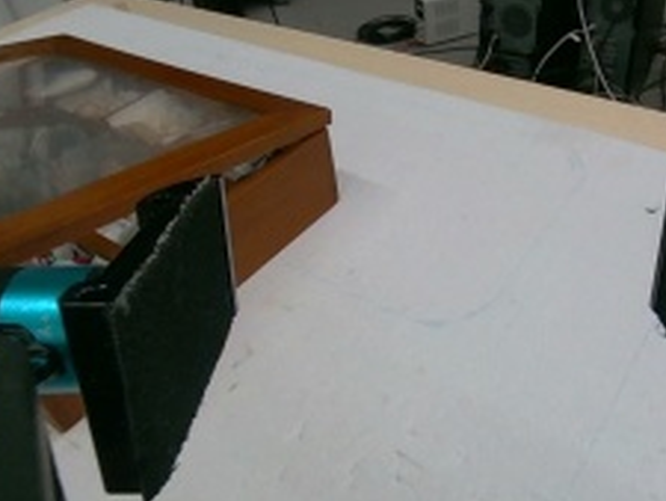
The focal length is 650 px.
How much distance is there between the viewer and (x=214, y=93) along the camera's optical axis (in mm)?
399

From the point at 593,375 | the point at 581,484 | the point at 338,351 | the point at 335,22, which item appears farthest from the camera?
the point at 335,22

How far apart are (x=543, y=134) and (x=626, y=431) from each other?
22.8cm

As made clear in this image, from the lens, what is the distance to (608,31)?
5.219 ft

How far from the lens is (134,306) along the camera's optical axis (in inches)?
3.08

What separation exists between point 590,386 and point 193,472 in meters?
0.17

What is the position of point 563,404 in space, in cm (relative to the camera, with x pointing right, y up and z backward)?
(9.8, -6.5, -26.3)

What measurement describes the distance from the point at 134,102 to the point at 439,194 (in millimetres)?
200

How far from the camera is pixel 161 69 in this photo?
43.2 centimetres

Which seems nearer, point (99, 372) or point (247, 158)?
point (99, 372)

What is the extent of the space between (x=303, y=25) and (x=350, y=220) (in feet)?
7.31

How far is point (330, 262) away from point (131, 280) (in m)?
0.28

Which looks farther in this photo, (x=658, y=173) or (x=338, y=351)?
(x=658, y=173)

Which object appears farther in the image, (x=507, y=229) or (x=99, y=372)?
(x=507, y=229)

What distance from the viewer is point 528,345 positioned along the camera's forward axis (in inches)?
11.43

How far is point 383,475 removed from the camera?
25.3cm

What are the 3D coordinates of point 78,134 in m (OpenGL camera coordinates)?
(-0.146, 0.067, -0.387)

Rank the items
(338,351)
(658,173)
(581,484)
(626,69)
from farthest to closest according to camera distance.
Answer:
(626,69)
(658,173)
(338,351)
(581,484)

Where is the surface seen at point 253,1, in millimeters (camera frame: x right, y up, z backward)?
(-308, 980, -2572)

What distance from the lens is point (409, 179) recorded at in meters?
0.40

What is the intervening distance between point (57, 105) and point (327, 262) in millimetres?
209

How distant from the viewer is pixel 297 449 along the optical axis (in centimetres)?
26.9

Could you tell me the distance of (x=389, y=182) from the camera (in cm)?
40.3
